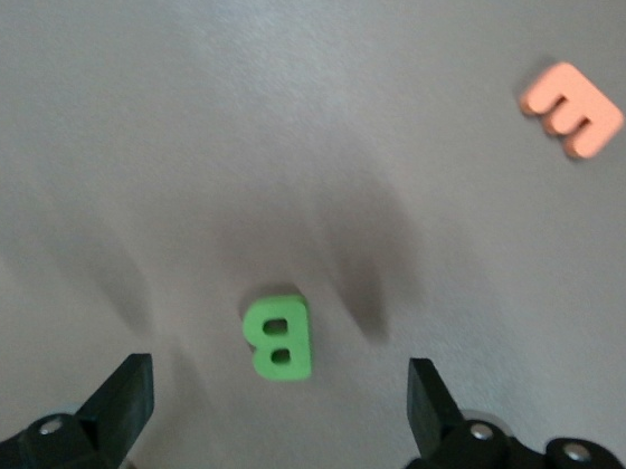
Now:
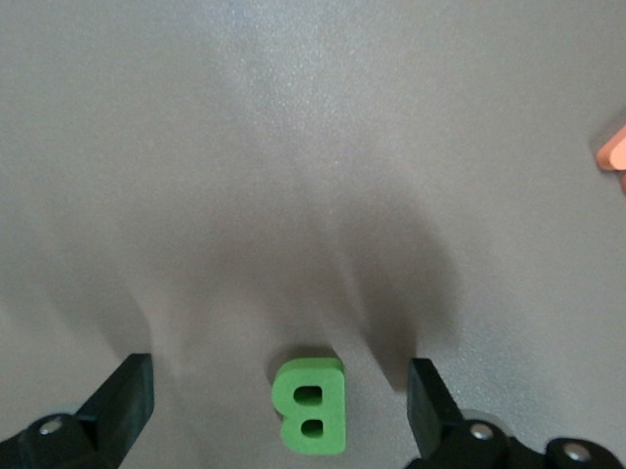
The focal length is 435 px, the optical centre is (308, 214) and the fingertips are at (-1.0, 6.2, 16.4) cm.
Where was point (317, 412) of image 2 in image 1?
[284, 342]
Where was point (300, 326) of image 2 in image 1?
[267, 269]
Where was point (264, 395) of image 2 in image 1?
[236, 330]
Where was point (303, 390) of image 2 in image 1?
[270, 322]
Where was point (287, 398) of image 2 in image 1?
[257, 330]
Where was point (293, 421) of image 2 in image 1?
[263, 351]
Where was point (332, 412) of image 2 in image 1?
[297, 342]
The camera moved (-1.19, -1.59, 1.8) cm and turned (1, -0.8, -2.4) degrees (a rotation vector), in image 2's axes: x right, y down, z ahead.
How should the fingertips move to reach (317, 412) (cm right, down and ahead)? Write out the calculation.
Match in image 1: (284, 342)
Lens distortion: small
Corrected for the turn = (284, 342) rotated by (-1, 0.8, 2.4) degrees = (284, 349)
Disparity in y = 349 - 412 = -63 px
Pixels from centre = 349 - 214 = 135 px
Depth = (focal length * move down - pixels from centre * move ahead) / disparity = (435 * (-1.59) - 135 * 1.8) / (-63) = (-691.65 - 243) / (-63) = -934.65 / (-63) = 14.8 cm
Right of the camera = (x - centre x) * depth / focal length = (317 - 308) * 14.8 / 435 = 0.3 cm
Down from the camera = (y - centre y) * depth / focal length = (412 - 214) * 14.8 / 435 = 6.7 cm
Offset = (right, down, depth) - fingertips = (0.3, 6.7, 14.8) - (-1.0, 6.2, 16.4) = (1.3, 0.5, -1.6) cm
Would the fingertips close on that exact spot? yes
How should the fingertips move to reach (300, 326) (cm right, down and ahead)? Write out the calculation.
Match in image 1: (267, 269)
Lens distortion: small
Corrected for the turn = (267, 269) rotated by (-1, 0.8, 2.4) degrees = (271, 275)
Disparity in y = 275 - 326 = -51 px
Pixels from centre = 275 - 214 = 61 px
Depth = (focal length * move down - pixels from centre * move ahead) / disparity = (435 * (-1.59) - 61 * 1.8) / (-51) = (-691.65 - 109.8) / (-51) = -801.45 / (-51) = 15.7 cm
Right of the camera = (x - centre x) * depth / focal length = (300 - 308) * 15.7 / 435 = -0.3 cm
Down from the camera = (y - centre y) * depth / focal length = (326 - 214) * 15.7 / 435 = 4.0 cm
Offset = (right, down, depth) - fingertips = (-0.3, 4.0, 15.7) - (-1.0, 6.2, 16.4) = (0.7, -2.2, -0.7) cm
Would the fingertips close on that exact spot? no
